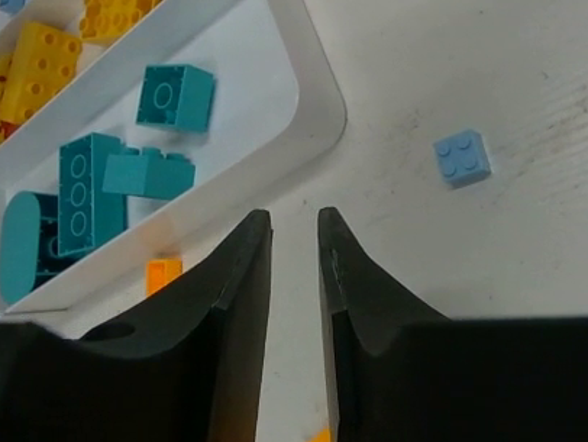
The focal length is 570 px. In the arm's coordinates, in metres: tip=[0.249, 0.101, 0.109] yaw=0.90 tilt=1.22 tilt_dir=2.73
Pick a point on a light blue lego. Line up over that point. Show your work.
Light blue lego: at (464, 158)
Going straight down, the gripper lands at: (436, 245)
Gap right in the picture ≈ 0.018 m
Gap up in the picture ≈ 0.029 m
Picture right, in the arm's axes = (cos(yaw), sin(yaw)) = (cos(0.90), sin(0.90)) = (0.622, 0.783)
Picture up, in the arm's axes = (-sin(yaw), cos(yaw)) = (-0.783, 0.622)
Move = gap right * picture right + gap up * picture up = 0.018 * (0.622, 0.783) + 0.029 * (-0.783, 0.622) = (-0.012, 0.032) m
Target = tip + move = (0.249, 0.101) + (-0.012, 0.032) = (0.237, 0.133) m
Distance to move = sqrt((-0.012)^2 + 0.032^2) = 0.034 m
Lined up before moving (within 0.02 m)? 0.034 >= 0.02, so no
